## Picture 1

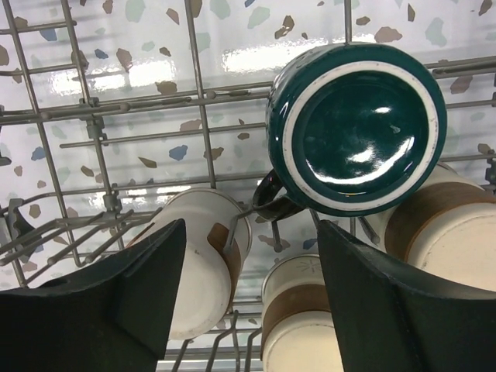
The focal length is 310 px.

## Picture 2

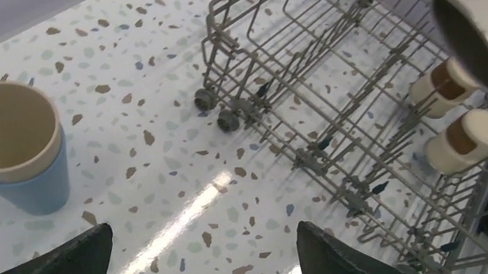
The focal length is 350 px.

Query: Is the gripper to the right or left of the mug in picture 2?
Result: right
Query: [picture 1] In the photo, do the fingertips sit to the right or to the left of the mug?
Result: left
